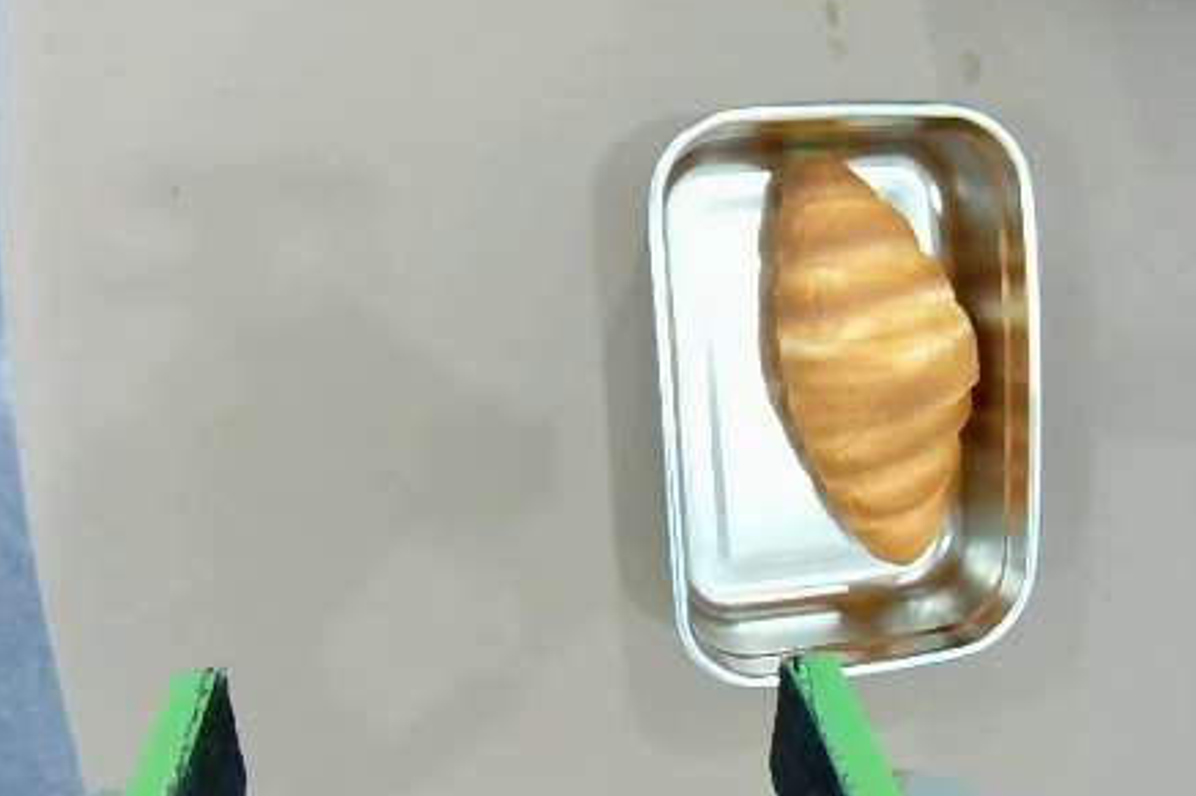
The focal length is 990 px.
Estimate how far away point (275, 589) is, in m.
0.369
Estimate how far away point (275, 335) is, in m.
0.351
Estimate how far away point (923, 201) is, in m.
0.340
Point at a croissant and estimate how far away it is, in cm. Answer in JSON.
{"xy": [866, 329], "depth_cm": 30.4}
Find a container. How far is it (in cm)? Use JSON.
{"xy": [773, 581], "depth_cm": 36.9}
